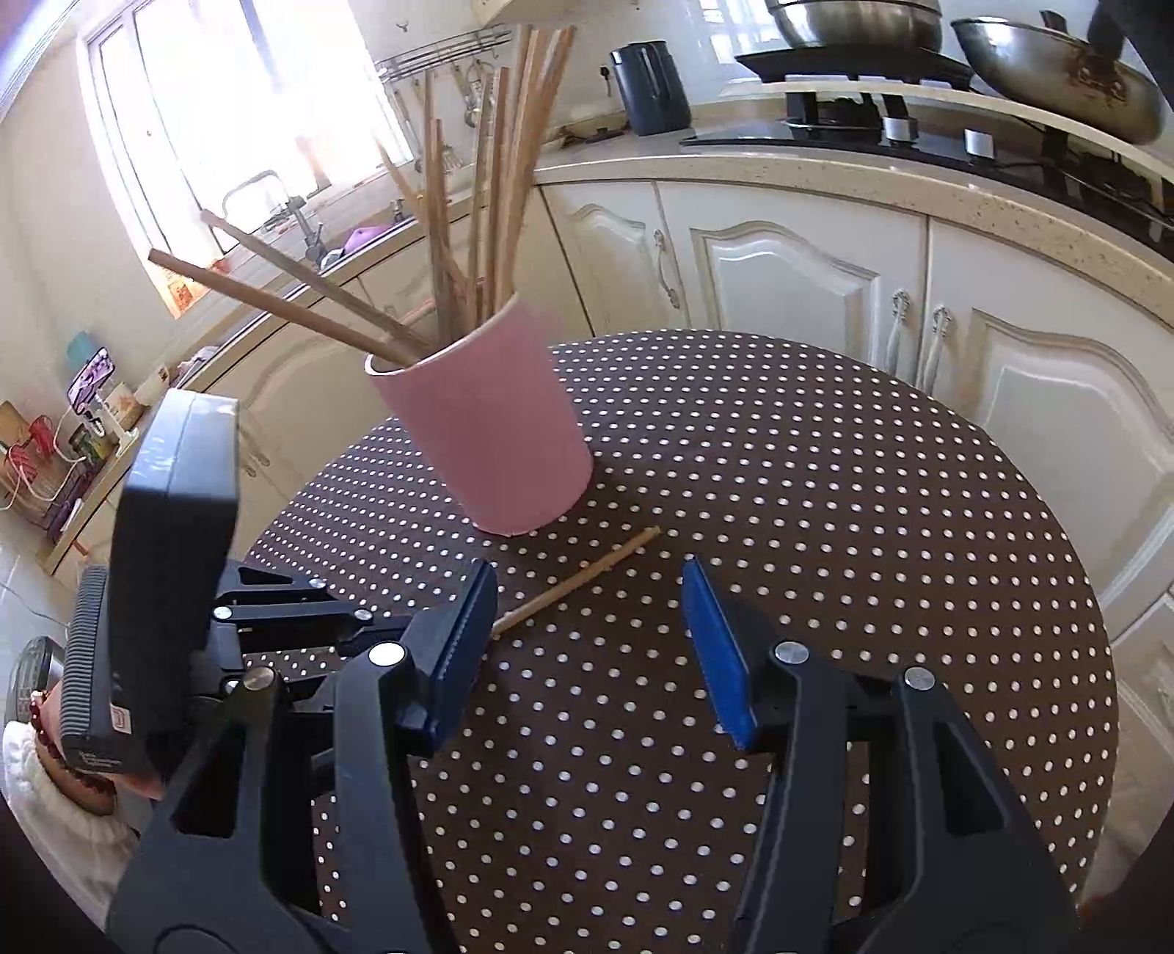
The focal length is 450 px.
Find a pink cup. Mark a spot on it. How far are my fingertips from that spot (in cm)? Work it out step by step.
Where the fingertips would meet: at (592, 577), depth ~ 12.9 cm
Pink cup: at (486, 409), depth ~ 18.2 cm
Forward = object depth - fingertip depth = 18.2 - 12.9 = 5.3 cm
Right of the fingertips ~ -4.3 cm
Down from the fingertips ~ -5.4 cm
Total distance = sqrt(forward**2 + right**2 + down**2) = sqrt(5.3**2 + (-4.3)**2 + (-5.4)**2) = 8.7 cm
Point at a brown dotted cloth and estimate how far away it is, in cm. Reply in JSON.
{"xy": [588, 809], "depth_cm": 12.6}
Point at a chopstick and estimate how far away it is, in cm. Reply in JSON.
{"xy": [287, 312], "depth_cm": 11.1}
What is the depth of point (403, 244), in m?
0.773
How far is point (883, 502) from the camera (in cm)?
17.6
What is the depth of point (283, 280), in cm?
107.7
